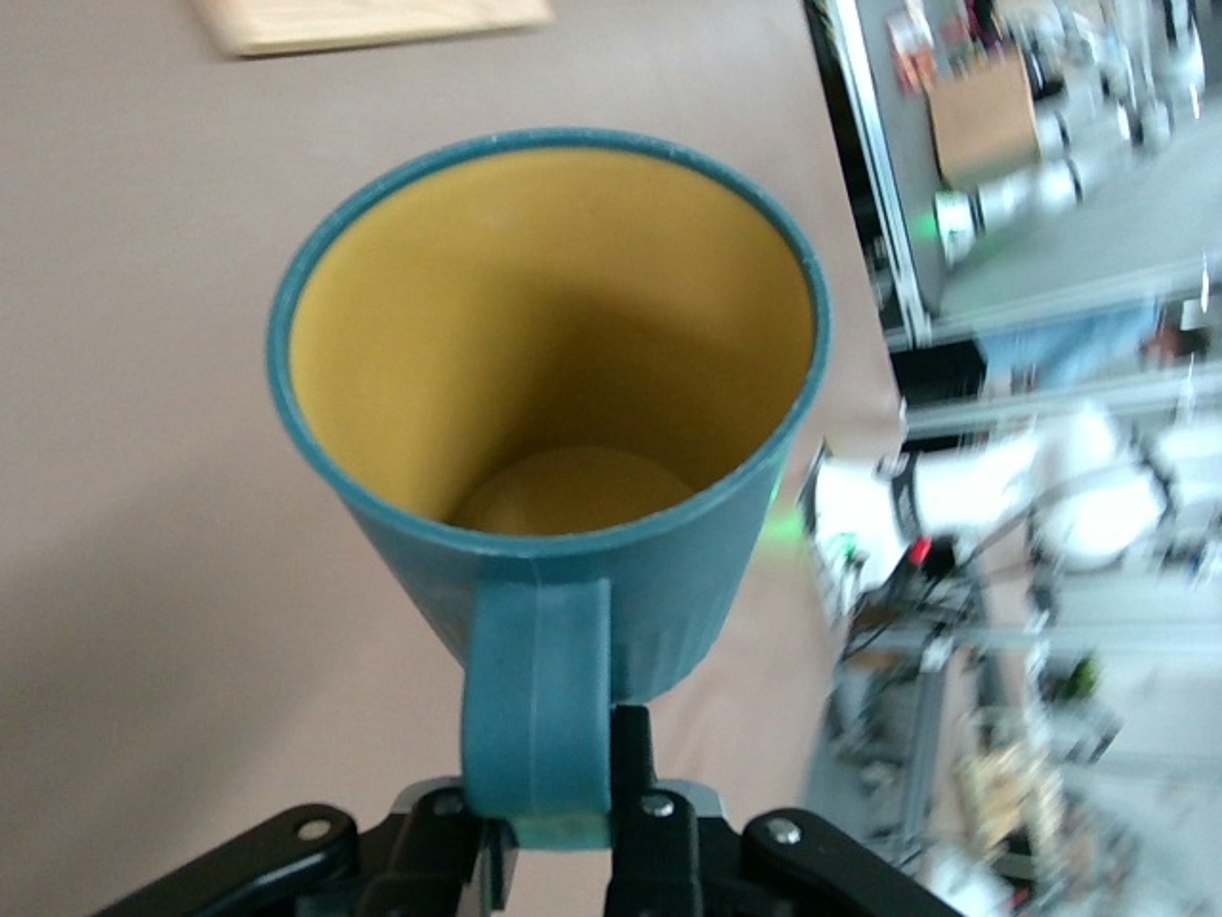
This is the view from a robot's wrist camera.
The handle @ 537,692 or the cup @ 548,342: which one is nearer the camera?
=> Comparing how far the handle @ 537,692 and the cup @ 548,342 are from the camera, the nearer is the handle.
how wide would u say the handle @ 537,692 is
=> The handle @ 537,692 is roughly 1.8 centimetres across.
